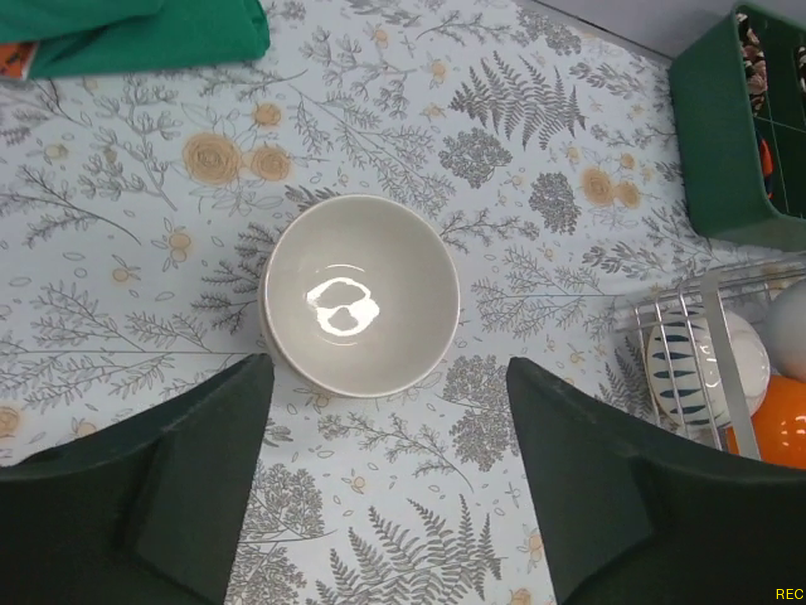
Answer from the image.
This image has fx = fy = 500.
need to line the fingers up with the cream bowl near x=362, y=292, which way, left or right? Left.
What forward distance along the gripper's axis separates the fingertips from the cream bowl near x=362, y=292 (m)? 0.146 m.
